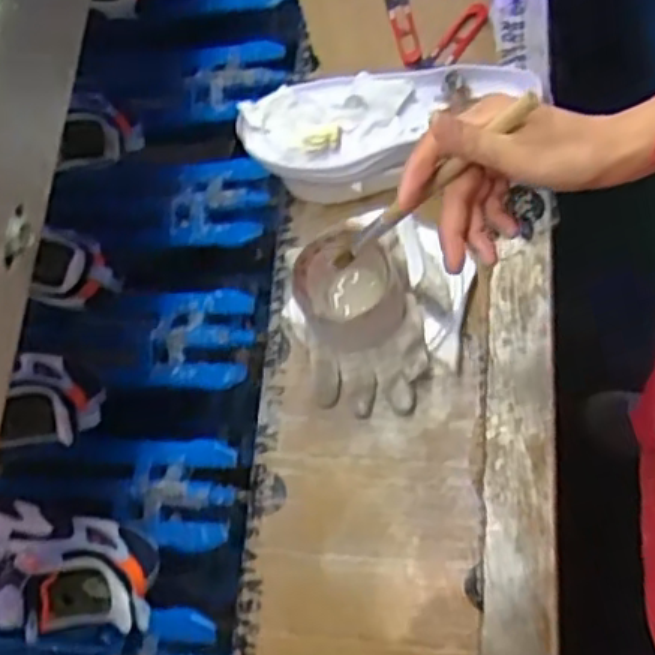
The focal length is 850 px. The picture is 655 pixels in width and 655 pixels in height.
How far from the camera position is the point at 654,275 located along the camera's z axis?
1268mm

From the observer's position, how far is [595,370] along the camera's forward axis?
1.311 meters

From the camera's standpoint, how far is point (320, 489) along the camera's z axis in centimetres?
66.8

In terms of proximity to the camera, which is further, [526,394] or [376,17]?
[376,17]

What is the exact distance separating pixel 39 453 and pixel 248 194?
30.3 centimetres

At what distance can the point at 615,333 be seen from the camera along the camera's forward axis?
1299 mm

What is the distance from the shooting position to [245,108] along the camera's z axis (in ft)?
2.299

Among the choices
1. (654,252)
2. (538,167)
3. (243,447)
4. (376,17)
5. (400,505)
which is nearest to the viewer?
(538,167)

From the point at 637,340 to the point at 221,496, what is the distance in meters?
0.821

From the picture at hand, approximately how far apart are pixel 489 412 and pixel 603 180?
250 mm

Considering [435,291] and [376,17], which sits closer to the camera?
[435,291]

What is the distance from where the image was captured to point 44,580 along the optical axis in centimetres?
66.3

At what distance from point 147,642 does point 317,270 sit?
0.327 m

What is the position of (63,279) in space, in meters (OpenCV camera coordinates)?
(-0.237, -0.043, 0.765)

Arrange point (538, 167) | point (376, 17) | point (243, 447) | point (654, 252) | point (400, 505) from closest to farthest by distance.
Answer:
point (538, 167)
point (400, 505)
point (376, 17)
point (243, 447)
point (654, 252)

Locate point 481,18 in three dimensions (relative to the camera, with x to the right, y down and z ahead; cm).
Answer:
(14.1, -28.2, 76.4)

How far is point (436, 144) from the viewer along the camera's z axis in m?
0.476

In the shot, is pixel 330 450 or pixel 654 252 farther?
pixel 654 252

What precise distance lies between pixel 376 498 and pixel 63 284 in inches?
13.32

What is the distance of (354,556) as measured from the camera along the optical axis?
649 mm

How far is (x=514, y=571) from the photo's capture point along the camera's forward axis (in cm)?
62.6

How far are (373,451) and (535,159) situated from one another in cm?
29.4

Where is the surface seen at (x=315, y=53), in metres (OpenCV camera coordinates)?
(-0.011, -0.259, 0.794)
